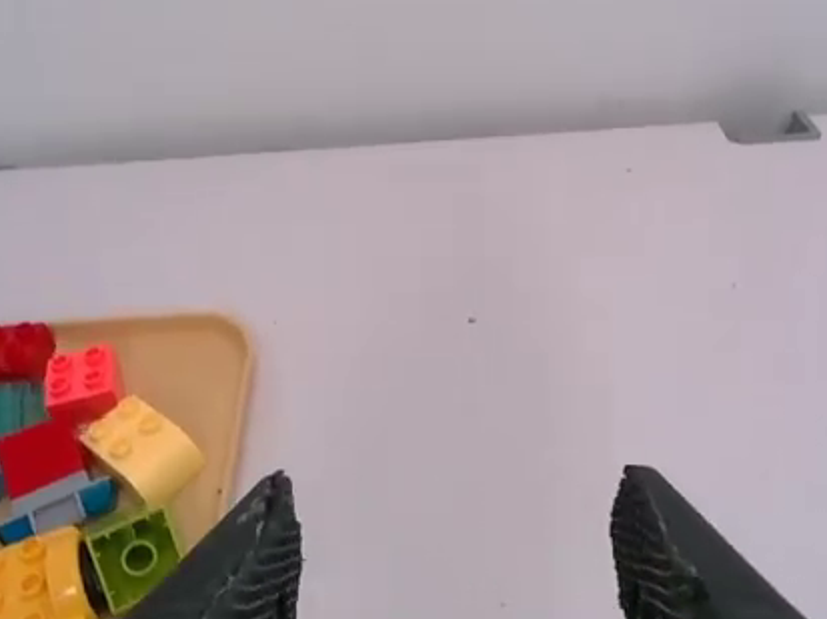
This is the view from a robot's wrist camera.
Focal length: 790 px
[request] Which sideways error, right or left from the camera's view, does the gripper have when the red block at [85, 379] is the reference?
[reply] right
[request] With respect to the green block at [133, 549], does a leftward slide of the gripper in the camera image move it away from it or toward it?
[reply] toward it
